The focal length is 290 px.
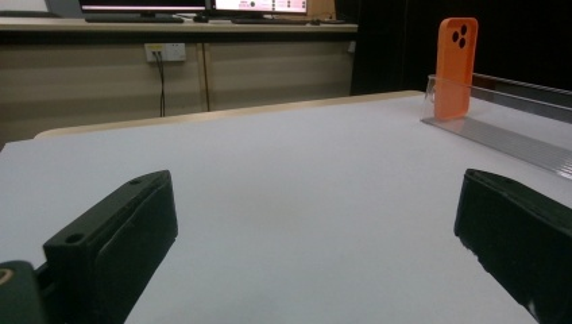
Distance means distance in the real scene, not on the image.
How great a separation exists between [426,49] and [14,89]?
1739 millimetres

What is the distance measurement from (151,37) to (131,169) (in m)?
1.175

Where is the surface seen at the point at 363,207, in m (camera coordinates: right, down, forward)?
(0.071, 0.041, 0.269)

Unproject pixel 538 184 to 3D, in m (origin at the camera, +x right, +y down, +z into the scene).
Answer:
(0.272, 0.024, 0.313)

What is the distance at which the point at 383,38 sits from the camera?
1428mm

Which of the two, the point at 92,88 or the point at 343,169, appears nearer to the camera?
the point at 343,169

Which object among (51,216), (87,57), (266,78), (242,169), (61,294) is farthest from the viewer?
(266,78)

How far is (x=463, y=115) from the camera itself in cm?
42.0

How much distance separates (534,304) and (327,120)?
0.405m

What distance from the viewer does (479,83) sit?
46.7 cm

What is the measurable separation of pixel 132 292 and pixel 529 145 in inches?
18.86

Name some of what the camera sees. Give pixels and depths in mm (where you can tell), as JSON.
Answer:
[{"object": "clear ribbed plastic tray", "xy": [513, 131]}, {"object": "orange phone case", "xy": [453, 69], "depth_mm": 468}]

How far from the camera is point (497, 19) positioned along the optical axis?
1.038 metres

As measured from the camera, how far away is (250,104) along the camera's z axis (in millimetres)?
1669

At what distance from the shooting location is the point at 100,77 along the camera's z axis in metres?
1.249

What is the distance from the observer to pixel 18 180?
0.286 m

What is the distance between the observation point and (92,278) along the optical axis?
0.187ft

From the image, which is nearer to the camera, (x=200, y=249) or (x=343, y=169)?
(x=200, y=249)
